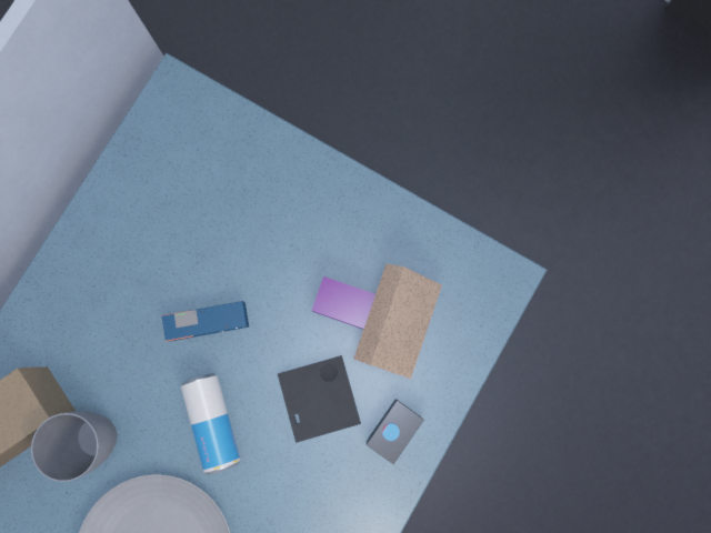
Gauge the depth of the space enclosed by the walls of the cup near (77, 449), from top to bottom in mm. 114 millimetres
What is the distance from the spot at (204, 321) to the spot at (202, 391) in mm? 102 millimetres
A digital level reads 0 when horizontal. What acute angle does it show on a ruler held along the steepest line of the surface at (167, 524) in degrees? 0°
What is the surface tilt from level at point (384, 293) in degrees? 50°
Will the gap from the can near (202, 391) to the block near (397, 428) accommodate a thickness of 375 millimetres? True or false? false
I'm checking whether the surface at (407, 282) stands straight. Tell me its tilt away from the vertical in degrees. 50°
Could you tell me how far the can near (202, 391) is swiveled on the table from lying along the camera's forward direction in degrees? 17°
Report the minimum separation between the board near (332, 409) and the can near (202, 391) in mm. 81 millimetres
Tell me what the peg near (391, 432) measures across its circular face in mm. 23 millimetres
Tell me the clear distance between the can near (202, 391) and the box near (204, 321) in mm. 57 millimetres
